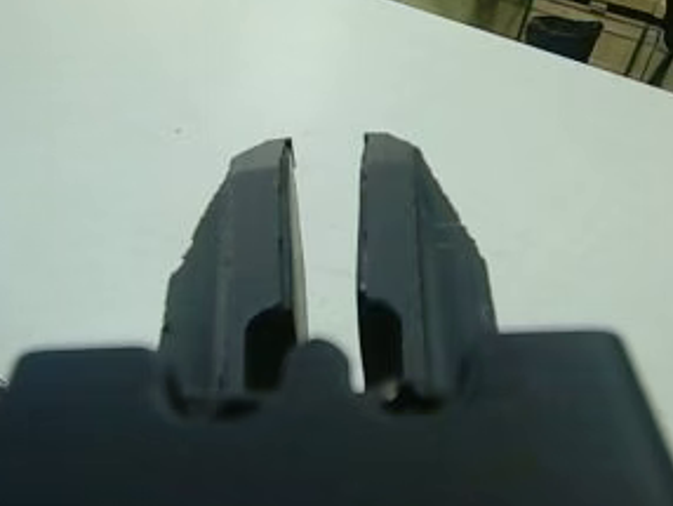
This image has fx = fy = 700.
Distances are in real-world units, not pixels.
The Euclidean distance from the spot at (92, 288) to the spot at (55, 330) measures 2.7 cm.
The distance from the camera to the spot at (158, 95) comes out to 43.0 cm.
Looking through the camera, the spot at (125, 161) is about 35.8 cm away.
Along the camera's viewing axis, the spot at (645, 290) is 33.7 cm out.
